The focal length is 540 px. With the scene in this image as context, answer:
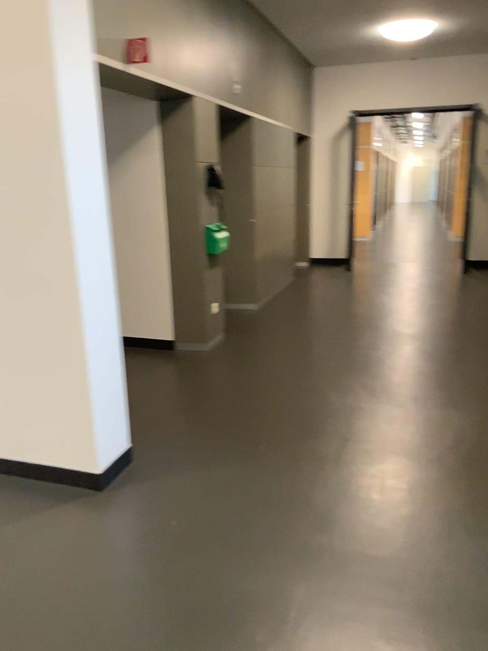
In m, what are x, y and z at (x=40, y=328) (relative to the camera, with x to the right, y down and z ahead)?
(-0.95, 0.02, 2.50)

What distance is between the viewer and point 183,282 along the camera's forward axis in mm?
4617

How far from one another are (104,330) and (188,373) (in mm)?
1632

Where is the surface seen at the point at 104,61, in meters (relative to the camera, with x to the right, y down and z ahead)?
(-0.79, -1.47, 3.03)

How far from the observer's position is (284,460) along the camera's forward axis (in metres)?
2.86

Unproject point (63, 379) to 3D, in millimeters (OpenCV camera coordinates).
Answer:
(-853, 260, 2537)

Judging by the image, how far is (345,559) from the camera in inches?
82.8

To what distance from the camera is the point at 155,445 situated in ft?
10.0

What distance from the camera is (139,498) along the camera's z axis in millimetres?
2553

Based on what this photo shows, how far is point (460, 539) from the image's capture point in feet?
7.27

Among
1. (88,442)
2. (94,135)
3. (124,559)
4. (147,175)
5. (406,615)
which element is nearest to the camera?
(406,615)

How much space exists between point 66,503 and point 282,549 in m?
1.05

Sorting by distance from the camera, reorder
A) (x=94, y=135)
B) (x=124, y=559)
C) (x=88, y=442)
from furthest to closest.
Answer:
(x=88, y=442) → (x=94, y=135) → (x=124, y=559)

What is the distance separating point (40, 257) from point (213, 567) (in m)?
1.50

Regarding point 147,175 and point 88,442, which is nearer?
point 88,442

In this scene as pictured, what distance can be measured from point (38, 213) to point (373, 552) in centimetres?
199

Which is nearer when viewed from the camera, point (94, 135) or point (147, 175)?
point (94, 135)

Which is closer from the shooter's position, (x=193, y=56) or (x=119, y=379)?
(x=119, y=379)

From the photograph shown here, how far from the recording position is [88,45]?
7.69ft

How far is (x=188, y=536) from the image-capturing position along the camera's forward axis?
2.26 meters

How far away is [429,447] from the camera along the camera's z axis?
295 centimetres

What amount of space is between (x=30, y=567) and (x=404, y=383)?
8.80 feet

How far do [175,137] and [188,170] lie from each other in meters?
0.27
